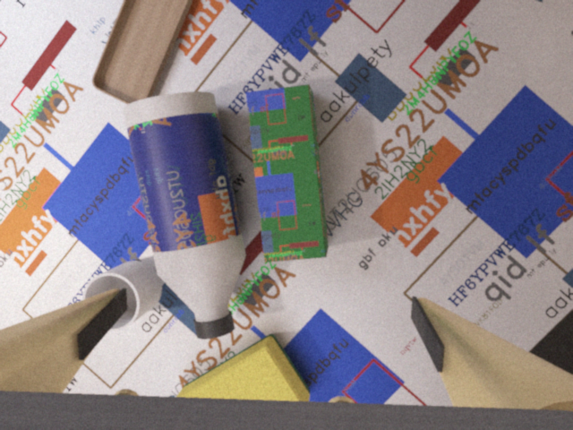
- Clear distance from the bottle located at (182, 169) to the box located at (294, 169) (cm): 1.7 cm
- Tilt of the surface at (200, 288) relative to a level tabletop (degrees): 31 deg
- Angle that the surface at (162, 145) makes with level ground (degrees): 0 deg
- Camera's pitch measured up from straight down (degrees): 9 deg
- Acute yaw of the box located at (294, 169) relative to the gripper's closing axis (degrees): 83 deg
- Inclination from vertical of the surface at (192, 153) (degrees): 57 deg
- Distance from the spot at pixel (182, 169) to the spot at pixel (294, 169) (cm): 7.8 cm
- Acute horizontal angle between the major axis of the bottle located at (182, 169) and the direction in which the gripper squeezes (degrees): 78 deg
